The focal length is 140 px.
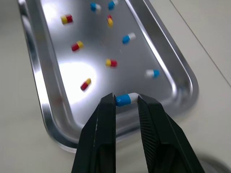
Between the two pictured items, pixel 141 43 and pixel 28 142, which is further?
pixel 141 43

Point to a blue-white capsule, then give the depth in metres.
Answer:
[125, 99], 0.097 metres

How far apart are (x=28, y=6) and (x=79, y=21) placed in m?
0.08

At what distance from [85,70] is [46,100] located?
0.239ft

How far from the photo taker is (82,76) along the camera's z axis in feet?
0.68

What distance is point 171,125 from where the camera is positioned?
66 millimetres

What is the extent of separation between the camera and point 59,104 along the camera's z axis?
182 mm

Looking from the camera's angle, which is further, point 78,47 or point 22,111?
point 78,47

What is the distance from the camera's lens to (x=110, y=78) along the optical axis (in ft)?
0.70

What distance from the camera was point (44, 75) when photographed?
17.5 cm

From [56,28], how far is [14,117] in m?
0.15

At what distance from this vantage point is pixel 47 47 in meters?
0.21

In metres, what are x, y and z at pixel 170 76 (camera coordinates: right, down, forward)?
(0.090, -0.017, 0.231)

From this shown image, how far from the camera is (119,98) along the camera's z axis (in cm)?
9.9

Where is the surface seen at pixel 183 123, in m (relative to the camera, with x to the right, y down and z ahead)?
(0.100, 0.053, 0.208)

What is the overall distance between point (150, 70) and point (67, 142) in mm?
162

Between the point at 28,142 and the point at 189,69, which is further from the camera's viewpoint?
the point at 189,69

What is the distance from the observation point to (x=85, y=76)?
0.21 meters
